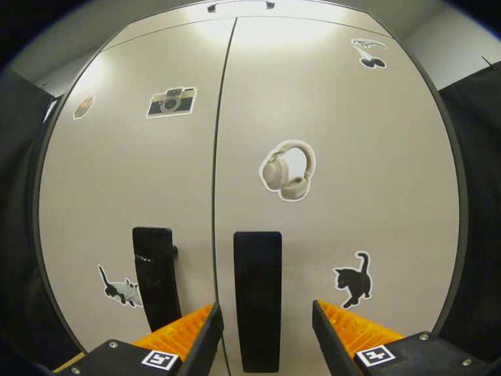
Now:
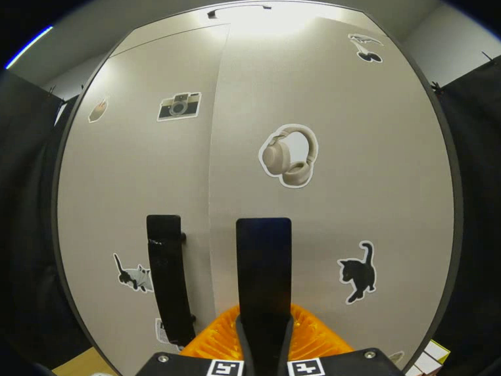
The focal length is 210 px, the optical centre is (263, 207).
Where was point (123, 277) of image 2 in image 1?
[109, 290]
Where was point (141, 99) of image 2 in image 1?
[130, 95]
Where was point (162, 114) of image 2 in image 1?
[152, 111]
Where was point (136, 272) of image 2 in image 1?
[123, 286]
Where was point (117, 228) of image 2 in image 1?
[102, 237]
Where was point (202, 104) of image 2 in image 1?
[197, 101]
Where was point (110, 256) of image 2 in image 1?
[95, 268]
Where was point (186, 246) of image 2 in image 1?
[178, 259]
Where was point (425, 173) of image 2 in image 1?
[431, 181]
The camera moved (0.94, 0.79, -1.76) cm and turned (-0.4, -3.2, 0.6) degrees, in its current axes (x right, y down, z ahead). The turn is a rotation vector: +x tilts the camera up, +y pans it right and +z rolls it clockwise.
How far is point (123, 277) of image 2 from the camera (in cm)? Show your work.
In image 1: (109, 290)
Lens distortion: too large to triangulate
Estimated depth ≈ 18.6 cm
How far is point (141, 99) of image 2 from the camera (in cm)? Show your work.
In image 1: (130, 95)
Lens distortion: too large to triangulate
Estimated depth ≈ 19.5 cm
